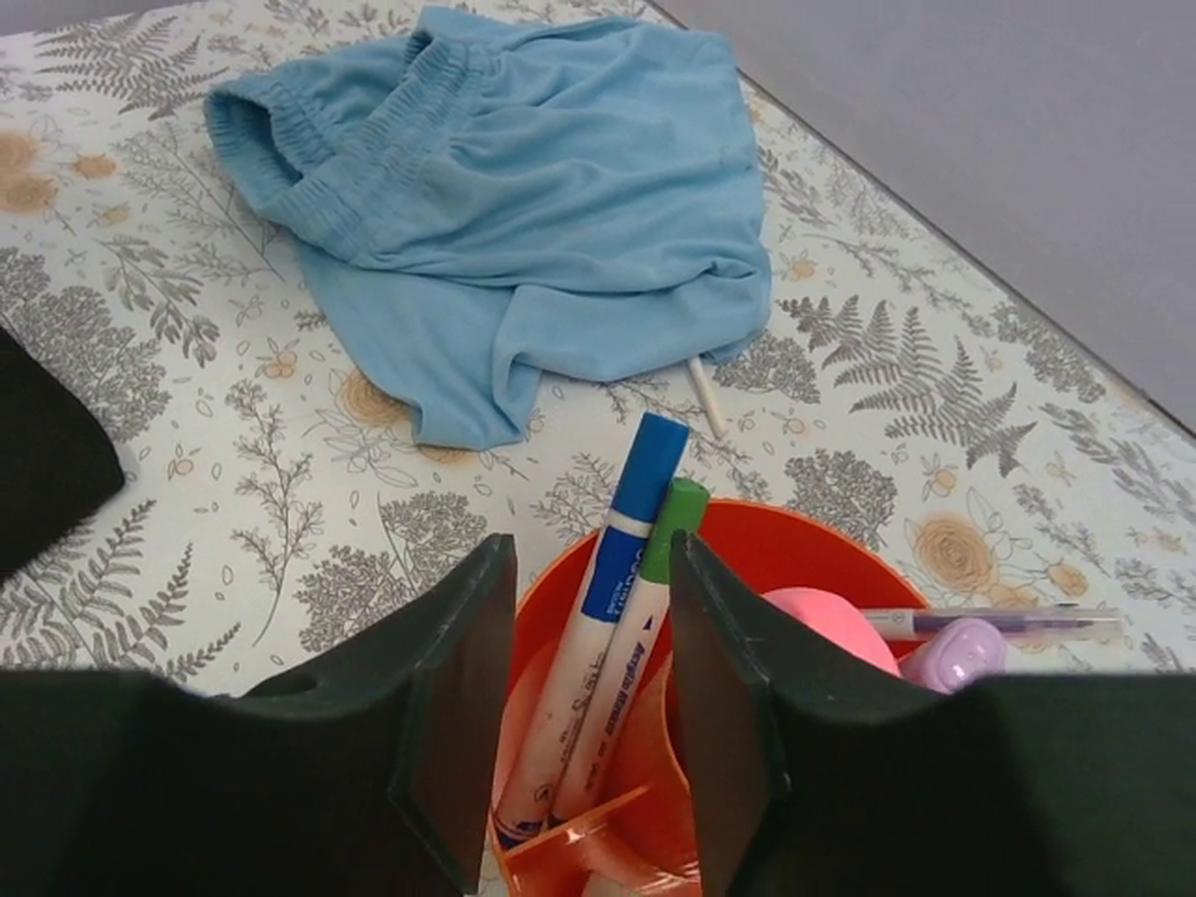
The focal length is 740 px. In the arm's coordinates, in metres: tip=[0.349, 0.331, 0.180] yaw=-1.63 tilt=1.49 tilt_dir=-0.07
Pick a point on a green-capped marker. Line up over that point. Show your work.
Green-capped marker: pixel (641, 621)
Going straight down, the gripper lands at: (555, 689)
Gap right in the image: about 0.023 m
Gap up in the image: about 0.015 m
Image right, in the arm's axes = (cos(yaw), sin(yaw)) = (cos(-1.63), sin(-1.63)) = (-0.059, -0.998)
Image up, in the arm's axes = (-sin(yaw), cos(yaw)) = (0.998, -0.059)
Move = gap right * image right + gap up * image up = 0.023 * (-0.059, -0.998) + 0.015 * (0.998, -0.059) = (0.014, -0.024) m
Goal = tip + move = (0.349, 0.331) + (0.014, -0.024) = (0.363, 0.307) m
Distance to move = sqrt(0.014^2 + (-0.024)^2) = 0.028 m
Already lined up (within 0.02 m)? 0.028 >= 0.02, so no
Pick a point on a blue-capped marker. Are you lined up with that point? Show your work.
Blue-capped marker: pixel (658, 447)
Going straight down, the gripper lands at: (555, 689)
Gap right in the image: about 0.024 m
Gap up in the image: about 0.056 m
Image right, in the arm's axes = (cos(yaw), sin(yaw)) = (cos(-1.63), sin(-1.63)) = (-0.059, -0.998)
Image up, in the arm's axes = (-sin(yaw), cos(yaw)) = (0.998, -0.059)
Move = gap right * image right + gap up * image up = 0.024 * (-0.059, -0.998) + 0.056 * (0.998, -0.059) = (0.054, -0.027) m
Goal = tip + move = (0.349, 0.331) + (0.054, -0.027) = (0.403, 0.304) m
Distance to move = sqrt(0.054^2 + (-0.027)^2) = 0.060 m
Lined up (within 0.02 m)? 0.060 >= 0.02, so no
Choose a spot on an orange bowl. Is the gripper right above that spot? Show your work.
Orange bowl: pixel (632, 840)
Going straight down, the gripper lands at: (555, 689)
Gap right in the image: about 0.029 m
Gap up in the image: about -0.035 m
Image right, in the arm's axes = (cos(yaw), sin(yaw)) = (cos(-1.63), sin(-1.63)) = (-0.059, -0.998)
Image up, in the arm's axes = (-sin(yaw), cos(yaw)) = (0.998, -0.059)
Move = gap right * image right + gap up * image up = 0.029 * (-0.059, -0.998) + (-0.035) * (0.998, -0.059) = (-0.037, -0.027) m
Goal = tip + move = (0.349, 0.331) + (-0.037, -0.027) = (0.312, 0.304) m
Distance to move = sqrt((-0.037)^2 + (-0.027)^2) = 0.046 m
Lined up (within 0.02 m)? 0.046 >= 0.02, so no
